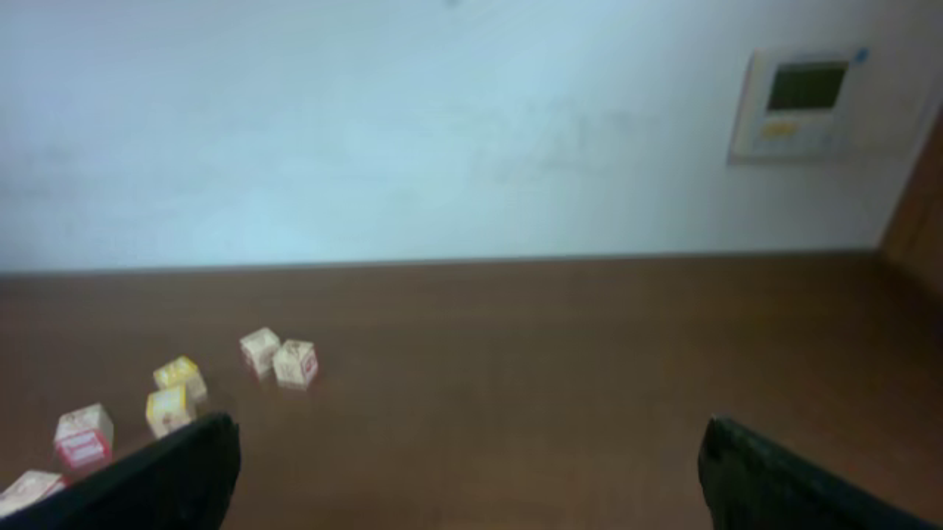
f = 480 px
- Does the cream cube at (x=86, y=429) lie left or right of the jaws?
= left
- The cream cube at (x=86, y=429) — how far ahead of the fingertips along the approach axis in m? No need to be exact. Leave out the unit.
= 0.22
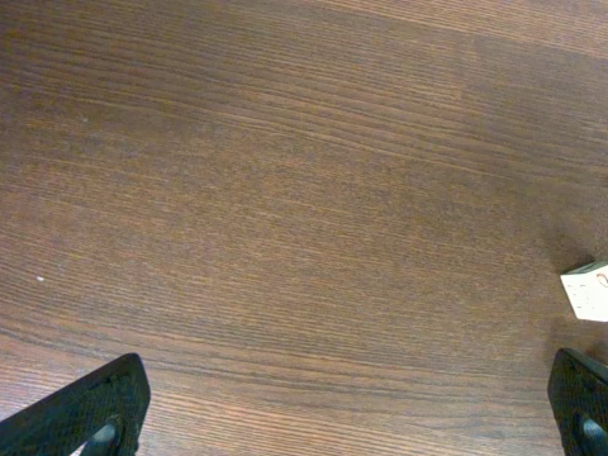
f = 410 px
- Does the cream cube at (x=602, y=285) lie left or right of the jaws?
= right
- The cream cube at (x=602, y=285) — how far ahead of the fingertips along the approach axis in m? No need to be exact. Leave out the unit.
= 0.13
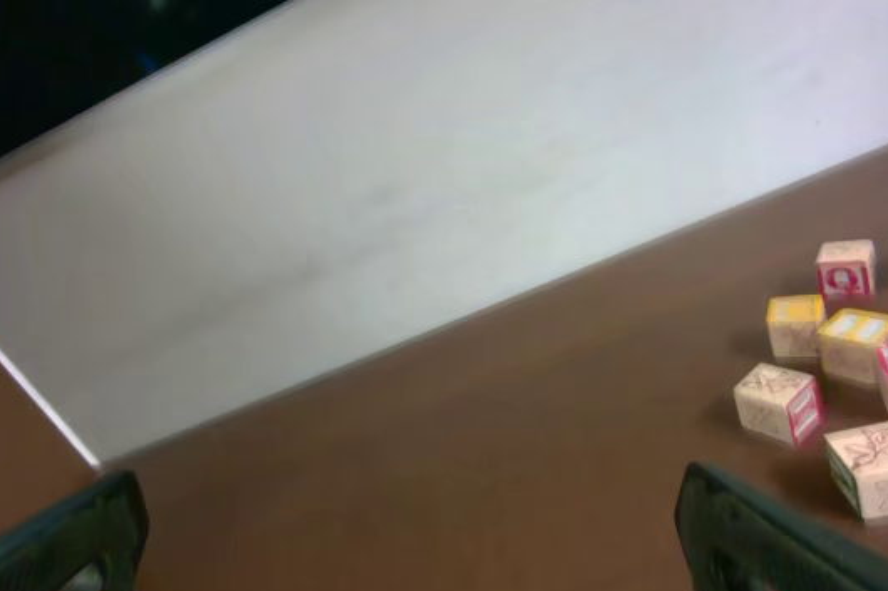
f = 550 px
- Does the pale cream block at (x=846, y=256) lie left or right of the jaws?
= right
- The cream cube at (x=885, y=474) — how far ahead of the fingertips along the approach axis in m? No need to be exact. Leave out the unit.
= 0.11
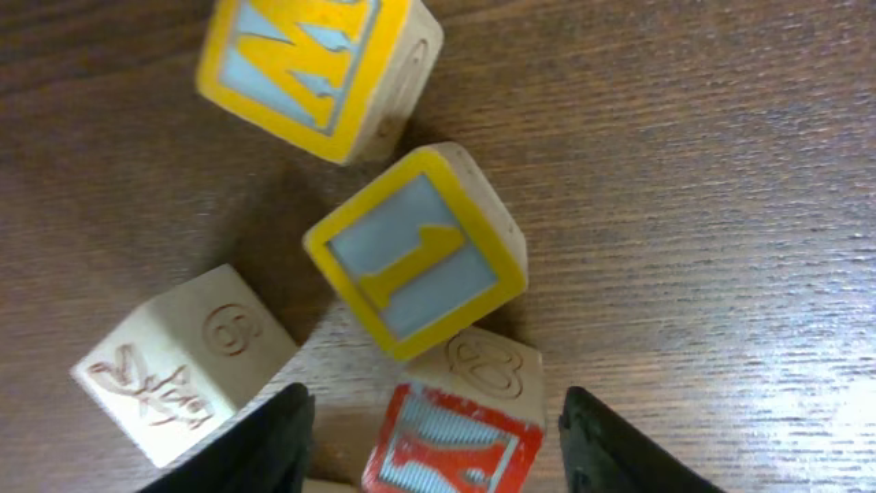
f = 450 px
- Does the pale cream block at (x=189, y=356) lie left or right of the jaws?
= left
